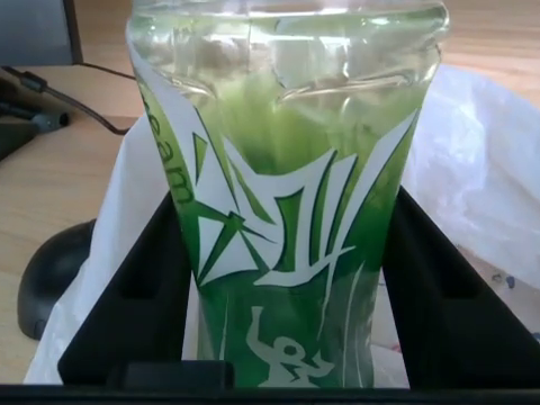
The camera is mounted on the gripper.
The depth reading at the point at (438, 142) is 22.0 cm.
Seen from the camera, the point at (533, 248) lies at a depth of 21.3 cm.
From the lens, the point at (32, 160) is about 38.6 cm away.
